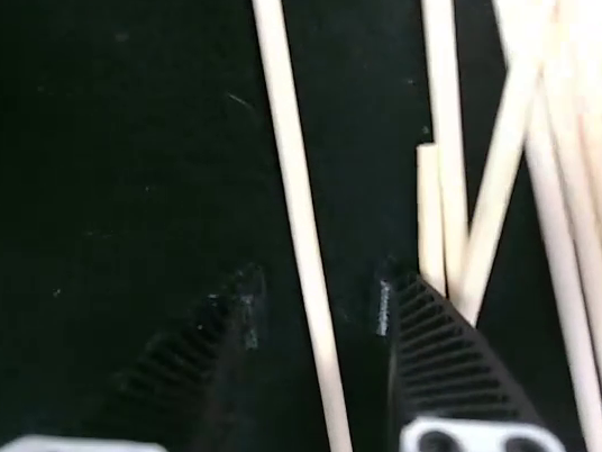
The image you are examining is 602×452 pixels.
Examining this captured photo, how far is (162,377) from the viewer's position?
9.5 cm

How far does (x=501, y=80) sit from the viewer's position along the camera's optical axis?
4.37 inches

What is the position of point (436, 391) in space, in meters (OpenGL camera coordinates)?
(0.024, -0.029, -0.090)

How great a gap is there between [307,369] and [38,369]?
0.069m

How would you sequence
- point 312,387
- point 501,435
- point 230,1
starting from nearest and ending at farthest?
point 501,435 → point 230,1 → point 312,387

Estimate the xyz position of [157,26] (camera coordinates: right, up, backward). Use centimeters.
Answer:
(-3.0, 4.2, -10.7)

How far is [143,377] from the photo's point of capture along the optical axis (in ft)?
0.311

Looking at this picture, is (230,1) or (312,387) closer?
(230,1)

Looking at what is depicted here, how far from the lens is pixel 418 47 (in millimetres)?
109

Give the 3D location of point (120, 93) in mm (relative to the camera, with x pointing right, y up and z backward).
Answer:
(-39, 29, -111)

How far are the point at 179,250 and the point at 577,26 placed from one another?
10.0cm

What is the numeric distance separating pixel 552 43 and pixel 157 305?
108 millimetres

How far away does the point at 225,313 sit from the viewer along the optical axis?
11.1 centimetres

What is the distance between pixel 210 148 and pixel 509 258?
7.6 centimetres

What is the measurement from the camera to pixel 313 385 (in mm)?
134

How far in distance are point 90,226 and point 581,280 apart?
11.8 cm

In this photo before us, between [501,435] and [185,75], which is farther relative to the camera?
[185,75]

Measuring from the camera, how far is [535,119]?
0.112m

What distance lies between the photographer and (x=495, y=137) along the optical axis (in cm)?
11.4

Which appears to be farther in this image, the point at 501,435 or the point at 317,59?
the point at 317,59

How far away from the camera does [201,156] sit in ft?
0.380

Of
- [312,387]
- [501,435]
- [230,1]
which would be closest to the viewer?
[501,435]

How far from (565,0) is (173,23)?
0.081 metres
